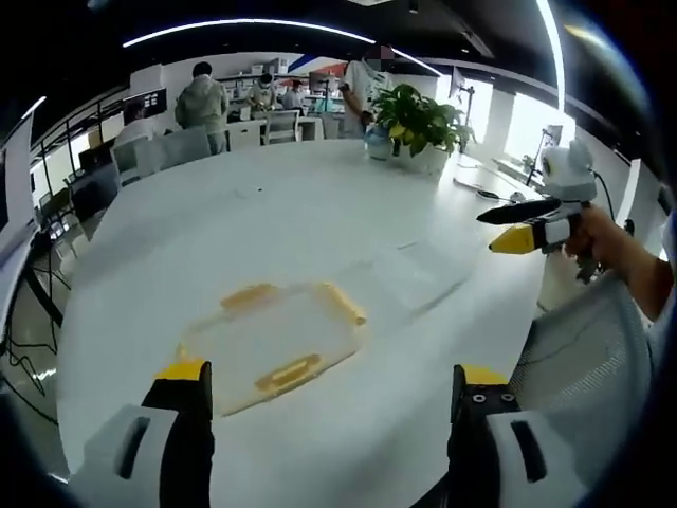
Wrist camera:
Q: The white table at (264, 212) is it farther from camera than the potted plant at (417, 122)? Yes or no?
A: No.
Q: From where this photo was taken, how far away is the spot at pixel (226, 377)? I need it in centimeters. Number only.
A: 17.9
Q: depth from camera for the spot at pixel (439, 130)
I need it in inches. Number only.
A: 24.6
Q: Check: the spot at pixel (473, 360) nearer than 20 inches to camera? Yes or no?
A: Yes.
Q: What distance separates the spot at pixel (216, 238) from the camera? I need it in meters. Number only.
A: 0.350
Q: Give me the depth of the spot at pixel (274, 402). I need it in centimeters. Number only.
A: 16.8
